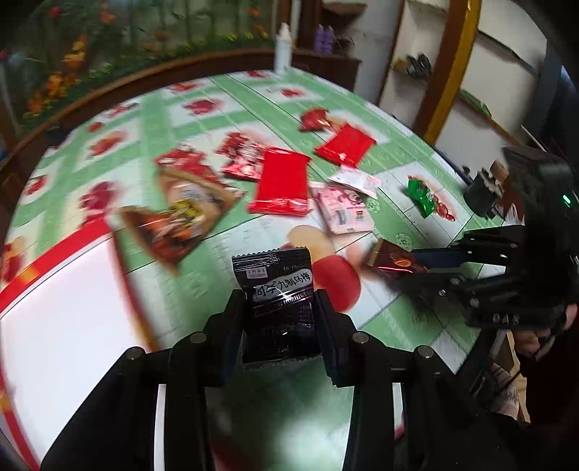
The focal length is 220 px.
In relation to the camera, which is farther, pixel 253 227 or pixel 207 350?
pixel 253 227

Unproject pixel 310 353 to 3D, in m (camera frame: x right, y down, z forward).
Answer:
(0.016, 0.060, 0.103)

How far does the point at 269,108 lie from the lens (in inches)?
14.81

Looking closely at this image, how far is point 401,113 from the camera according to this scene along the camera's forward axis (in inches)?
44.99

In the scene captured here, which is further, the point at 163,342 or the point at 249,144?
the point at 249,144

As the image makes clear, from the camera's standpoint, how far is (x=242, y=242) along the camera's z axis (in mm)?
199

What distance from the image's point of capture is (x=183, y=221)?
173 millimetres

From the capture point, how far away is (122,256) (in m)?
0.180

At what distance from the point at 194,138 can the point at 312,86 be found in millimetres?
381

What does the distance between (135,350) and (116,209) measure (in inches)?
8.42

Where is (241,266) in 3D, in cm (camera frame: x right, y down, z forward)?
(-2.1, 1.6, 12.1)

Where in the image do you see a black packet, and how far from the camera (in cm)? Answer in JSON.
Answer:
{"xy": [277, 286], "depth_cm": 11.8}

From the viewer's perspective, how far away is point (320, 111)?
1.064ft

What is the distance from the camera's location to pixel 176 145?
0.948 feet

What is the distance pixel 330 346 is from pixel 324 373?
86mm

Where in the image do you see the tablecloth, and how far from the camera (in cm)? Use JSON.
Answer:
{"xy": [391, 163], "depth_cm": 29.9}

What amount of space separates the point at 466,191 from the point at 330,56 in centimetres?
137.2

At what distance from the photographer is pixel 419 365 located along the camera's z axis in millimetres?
59

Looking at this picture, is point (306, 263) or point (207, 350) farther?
point (306, 263)
